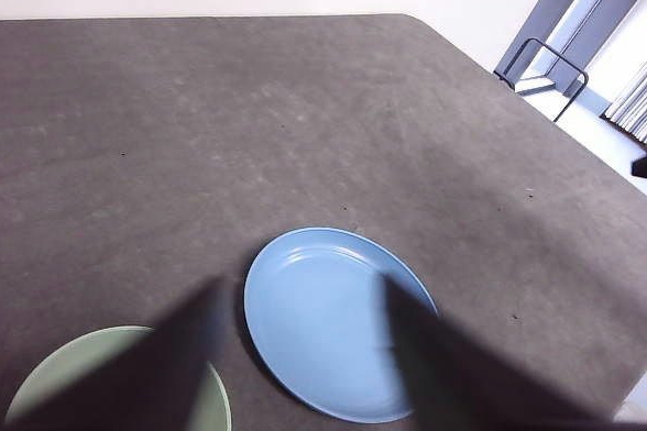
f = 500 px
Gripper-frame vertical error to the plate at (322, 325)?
23.5 centimeters down
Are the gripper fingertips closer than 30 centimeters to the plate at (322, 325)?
Nope
